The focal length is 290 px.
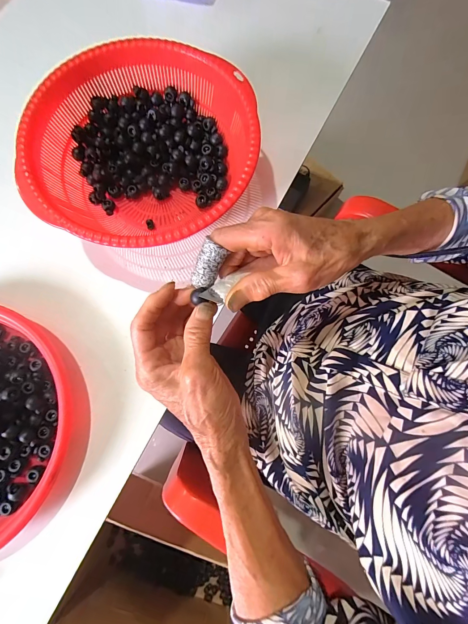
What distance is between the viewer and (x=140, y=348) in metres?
0.232

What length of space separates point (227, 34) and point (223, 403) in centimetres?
56.6

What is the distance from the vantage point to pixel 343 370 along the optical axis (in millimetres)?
276

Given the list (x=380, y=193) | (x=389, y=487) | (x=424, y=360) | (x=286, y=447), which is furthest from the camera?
(x=380, y=193)

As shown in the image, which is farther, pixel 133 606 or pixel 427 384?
pixel 133 606

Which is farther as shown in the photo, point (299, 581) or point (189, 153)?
point (189, 153)

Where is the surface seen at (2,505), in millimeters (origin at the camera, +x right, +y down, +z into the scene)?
(-227, 190, 285)

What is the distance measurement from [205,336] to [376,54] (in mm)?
1593

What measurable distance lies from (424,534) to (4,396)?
0.365 metres

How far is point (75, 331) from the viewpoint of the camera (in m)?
0.332

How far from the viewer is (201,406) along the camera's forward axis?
21.9cm

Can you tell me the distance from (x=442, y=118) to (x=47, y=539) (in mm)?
2146

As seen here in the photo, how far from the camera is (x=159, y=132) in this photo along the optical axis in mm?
346

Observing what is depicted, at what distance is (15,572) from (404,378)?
41.9cm

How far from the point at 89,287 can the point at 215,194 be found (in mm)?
188

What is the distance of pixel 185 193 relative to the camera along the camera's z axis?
0.366 metres

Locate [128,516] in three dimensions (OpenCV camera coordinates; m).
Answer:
(-0.202, 0.392, 0.557)

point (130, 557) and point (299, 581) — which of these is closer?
point (299, 581)

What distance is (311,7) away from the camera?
19.54 inches

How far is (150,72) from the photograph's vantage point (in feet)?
1.089

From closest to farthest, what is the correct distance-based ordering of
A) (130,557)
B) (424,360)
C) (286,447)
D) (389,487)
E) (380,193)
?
(389,487) < (424,360) < (286,447) < (130,557) < (380,193)

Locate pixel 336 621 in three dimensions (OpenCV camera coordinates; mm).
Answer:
(84, 252, 236)

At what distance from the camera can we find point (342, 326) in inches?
12.31
